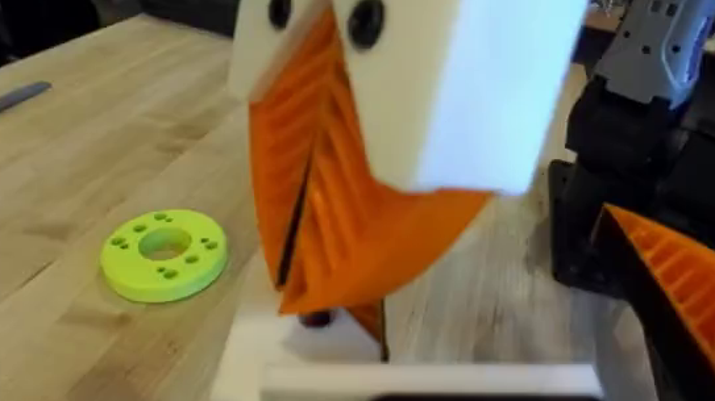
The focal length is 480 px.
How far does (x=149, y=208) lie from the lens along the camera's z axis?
0.440 meters

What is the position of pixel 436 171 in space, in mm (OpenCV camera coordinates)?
(15, -6, 92)

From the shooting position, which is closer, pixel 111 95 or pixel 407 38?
pixel 407 38

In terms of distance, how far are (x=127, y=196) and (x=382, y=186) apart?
40.6 centimetres

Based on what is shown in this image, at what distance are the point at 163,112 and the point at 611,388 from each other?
0.536 meters

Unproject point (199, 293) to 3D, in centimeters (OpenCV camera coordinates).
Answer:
(-11.8, 7.0, 36.6)

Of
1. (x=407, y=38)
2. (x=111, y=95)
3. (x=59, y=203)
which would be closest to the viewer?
(x=407, y=38)

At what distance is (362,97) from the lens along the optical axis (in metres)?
0.101

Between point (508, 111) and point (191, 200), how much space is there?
1.325ft

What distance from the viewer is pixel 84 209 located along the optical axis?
16.99 inches

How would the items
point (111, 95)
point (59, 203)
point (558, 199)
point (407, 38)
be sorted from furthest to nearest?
point (111, 95) → point (558, 199) → point (59, 203) → point (407, 38)

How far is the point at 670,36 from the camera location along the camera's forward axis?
1.096 feet

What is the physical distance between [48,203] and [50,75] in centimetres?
29.1

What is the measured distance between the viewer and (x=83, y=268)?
1.235ft

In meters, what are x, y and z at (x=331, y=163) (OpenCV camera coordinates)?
(-0.007, -0.010, 0.124)

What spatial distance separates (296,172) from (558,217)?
1.226ft

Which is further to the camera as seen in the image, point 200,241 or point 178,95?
point 178,95

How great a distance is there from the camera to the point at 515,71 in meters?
0.091

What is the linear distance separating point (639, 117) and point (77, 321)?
44.1 centimetres

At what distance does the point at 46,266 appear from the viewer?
1.235 ft

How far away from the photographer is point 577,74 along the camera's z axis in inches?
31.68

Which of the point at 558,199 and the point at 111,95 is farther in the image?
the point at 111,95

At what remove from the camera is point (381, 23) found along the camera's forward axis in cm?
9.7
